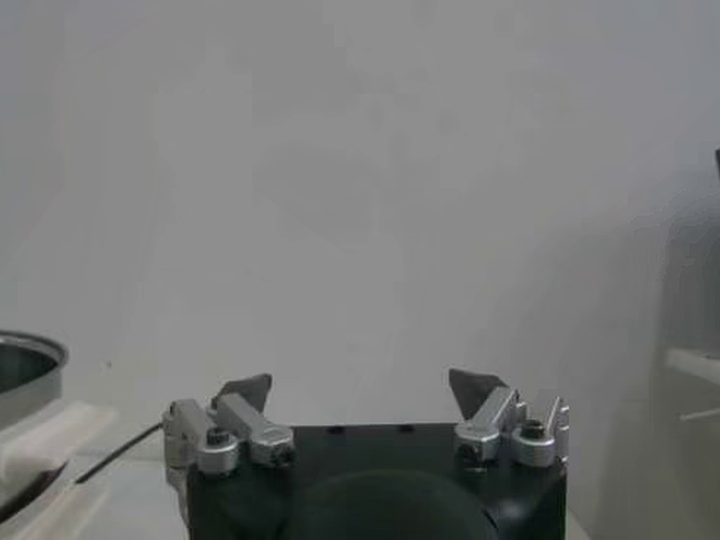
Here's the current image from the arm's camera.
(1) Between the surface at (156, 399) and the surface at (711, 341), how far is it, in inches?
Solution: 30.2
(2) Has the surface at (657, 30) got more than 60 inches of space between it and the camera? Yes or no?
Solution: no
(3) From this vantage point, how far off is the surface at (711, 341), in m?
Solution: 0.656
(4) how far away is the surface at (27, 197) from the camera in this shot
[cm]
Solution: 64.4
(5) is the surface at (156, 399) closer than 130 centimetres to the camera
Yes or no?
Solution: yes
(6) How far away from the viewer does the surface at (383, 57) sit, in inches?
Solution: 24.6
